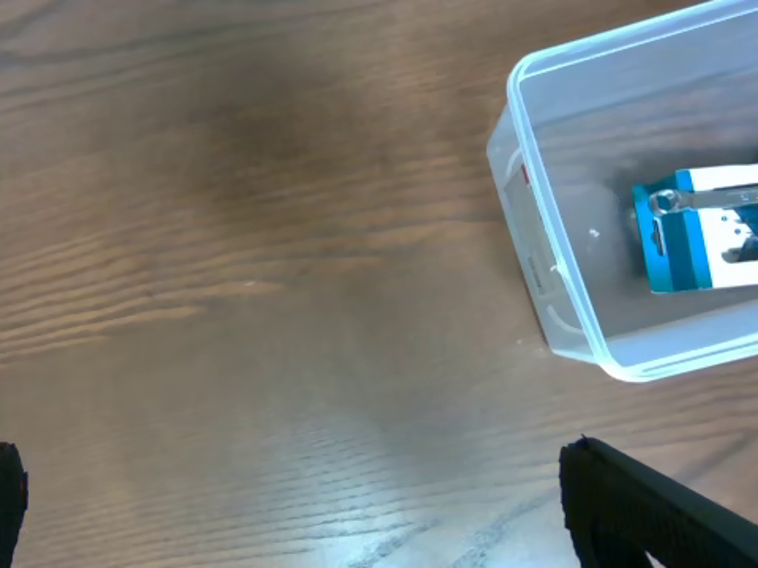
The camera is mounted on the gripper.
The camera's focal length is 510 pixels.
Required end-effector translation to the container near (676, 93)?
Move the gripper 26.7cm right, 3.4cm up and 32.6cm forward.
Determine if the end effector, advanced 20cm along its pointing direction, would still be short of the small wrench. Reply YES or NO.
YES
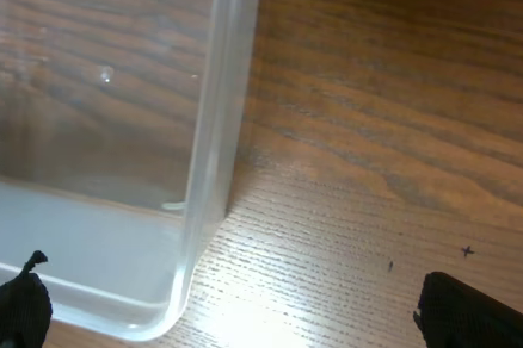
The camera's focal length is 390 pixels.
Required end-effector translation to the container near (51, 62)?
Move the gripper 11.5cm left, 2.8cm up and 17.7cm forward.
